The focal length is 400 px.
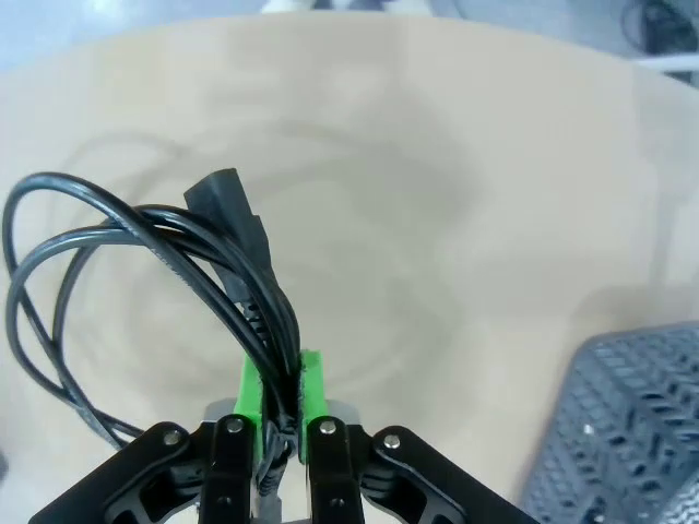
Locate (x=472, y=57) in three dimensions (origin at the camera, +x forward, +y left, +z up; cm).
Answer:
(16.4, -5.8, 10.2)

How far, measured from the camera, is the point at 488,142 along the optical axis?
179 mm

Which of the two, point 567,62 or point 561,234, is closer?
point 567,62

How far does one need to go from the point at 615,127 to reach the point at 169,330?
275 millimetres

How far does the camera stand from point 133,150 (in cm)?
17.2

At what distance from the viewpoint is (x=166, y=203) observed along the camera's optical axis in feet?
0.60

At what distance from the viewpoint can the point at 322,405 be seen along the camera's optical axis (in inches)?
4.33

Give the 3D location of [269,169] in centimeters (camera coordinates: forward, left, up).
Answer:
(18.0, 3.8, 4.8)

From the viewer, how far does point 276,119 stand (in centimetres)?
17.2

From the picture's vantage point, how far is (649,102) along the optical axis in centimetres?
16.9

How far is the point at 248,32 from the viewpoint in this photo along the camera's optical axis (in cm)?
15.7

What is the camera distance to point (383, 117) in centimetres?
17.4

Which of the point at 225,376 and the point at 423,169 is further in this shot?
the point at 225,376

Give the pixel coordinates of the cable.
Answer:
(131,235)

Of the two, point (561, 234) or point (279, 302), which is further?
point (561, 234)

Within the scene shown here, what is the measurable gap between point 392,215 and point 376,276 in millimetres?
32

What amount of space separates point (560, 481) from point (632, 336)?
0.353 feet

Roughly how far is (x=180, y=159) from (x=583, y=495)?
29.0 cm
